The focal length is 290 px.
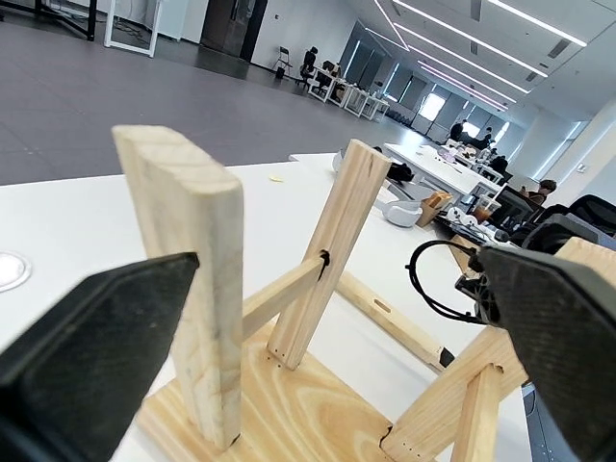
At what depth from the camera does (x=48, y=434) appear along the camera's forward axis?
46 mm

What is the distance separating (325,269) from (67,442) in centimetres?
20.6

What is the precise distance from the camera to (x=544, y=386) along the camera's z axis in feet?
0.233

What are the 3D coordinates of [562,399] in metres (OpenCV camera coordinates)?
(0.054, 0.035, 0.066)

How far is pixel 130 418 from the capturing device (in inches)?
2.63

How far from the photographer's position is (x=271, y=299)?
0.626 feet

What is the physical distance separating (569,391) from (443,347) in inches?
16.00

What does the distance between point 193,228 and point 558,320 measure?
0.108 metres

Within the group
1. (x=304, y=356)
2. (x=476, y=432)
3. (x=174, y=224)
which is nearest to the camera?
(x=174, y=224)

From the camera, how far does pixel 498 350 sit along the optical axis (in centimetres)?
20.7

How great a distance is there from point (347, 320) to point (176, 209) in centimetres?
36.5

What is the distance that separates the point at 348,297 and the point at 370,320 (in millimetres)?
48

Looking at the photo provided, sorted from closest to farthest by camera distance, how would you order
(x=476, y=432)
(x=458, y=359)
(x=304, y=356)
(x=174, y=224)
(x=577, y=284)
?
1. (x=577, y=284)
2. (x=174, y=224)
3. (x=476, y=432)
4. (x=458, y=359)
5. (x=304, y=356)

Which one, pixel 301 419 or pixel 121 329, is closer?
pixel 121 329

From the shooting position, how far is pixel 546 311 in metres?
0.069

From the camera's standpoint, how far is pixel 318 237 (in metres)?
0.244

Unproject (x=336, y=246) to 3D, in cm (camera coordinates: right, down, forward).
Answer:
(0.9, 0.1, 24.0)

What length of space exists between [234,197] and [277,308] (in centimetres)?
11.5

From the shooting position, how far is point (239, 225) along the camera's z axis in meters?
0.112

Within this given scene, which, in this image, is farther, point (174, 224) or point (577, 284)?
point (174, 224)

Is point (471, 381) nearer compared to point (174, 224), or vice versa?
point (174, 224)

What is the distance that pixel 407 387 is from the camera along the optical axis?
0.374m

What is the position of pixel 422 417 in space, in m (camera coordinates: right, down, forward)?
(0.082, 0.147, 0.250)
